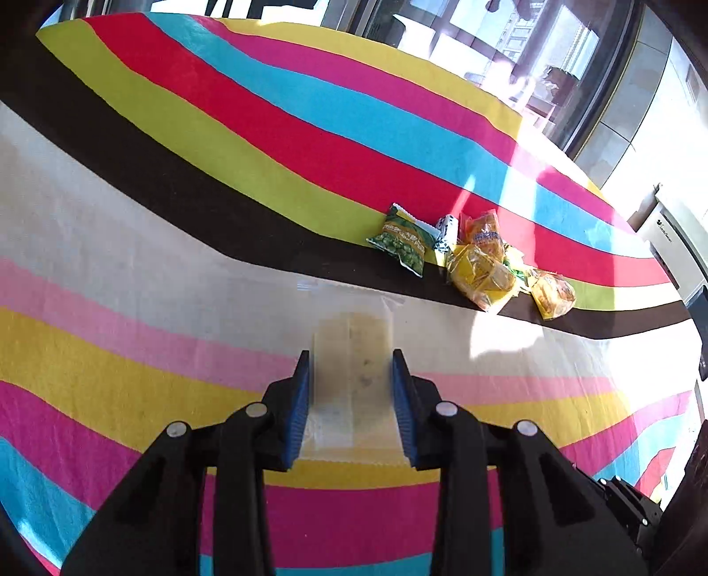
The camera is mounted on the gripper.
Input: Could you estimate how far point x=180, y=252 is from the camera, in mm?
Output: Point x=180, y=252 sits about 139 mm away.
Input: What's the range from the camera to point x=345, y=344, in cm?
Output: 11.0 cm or so.
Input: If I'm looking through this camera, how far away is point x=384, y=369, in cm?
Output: The depth is 11.0 cm.
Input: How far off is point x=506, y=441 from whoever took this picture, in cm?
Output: Around 6.4 cm.
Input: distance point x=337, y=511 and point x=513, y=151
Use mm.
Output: About 414 mm.
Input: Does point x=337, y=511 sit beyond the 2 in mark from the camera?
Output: yes
